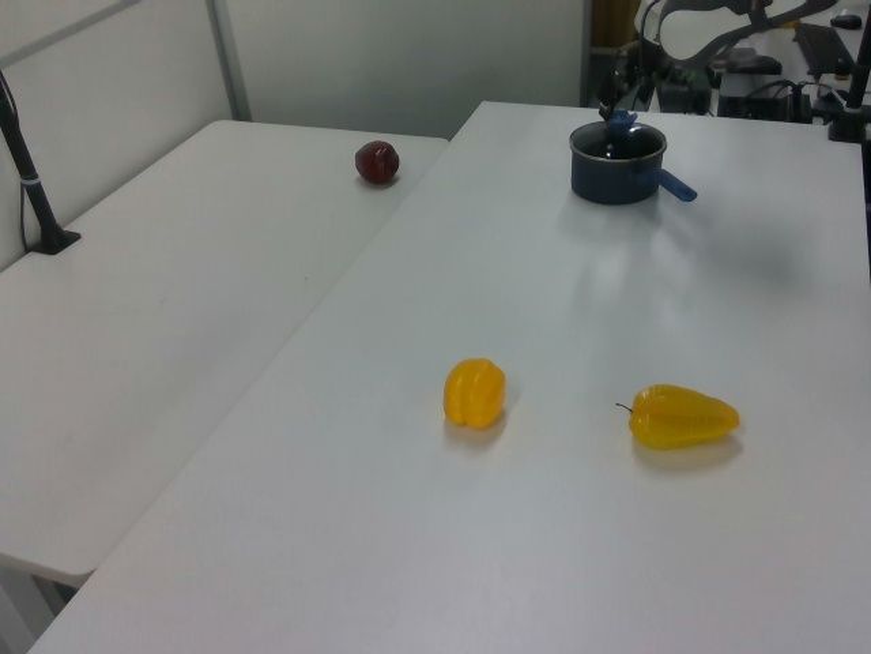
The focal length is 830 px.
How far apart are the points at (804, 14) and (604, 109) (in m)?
0.422
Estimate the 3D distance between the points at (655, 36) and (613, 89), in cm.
11.0
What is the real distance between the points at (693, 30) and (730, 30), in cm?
4.9
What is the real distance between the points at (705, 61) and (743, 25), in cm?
8.0
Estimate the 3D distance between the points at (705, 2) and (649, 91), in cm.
34.7
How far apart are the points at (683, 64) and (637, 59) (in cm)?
17.2
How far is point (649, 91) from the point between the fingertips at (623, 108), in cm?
5.1
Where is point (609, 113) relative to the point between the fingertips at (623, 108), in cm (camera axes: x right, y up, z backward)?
-3.4, -1.9, 3.5
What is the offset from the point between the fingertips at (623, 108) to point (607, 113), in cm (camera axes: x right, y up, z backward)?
-3.6, -1.8, 3.5
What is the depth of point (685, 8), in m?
1.115
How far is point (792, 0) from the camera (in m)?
1.016
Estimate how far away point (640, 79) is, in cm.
135.9
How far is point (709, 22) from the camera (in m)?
1.096
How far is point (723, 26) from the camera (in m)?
1.088
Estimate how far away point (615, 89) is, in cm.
134.8
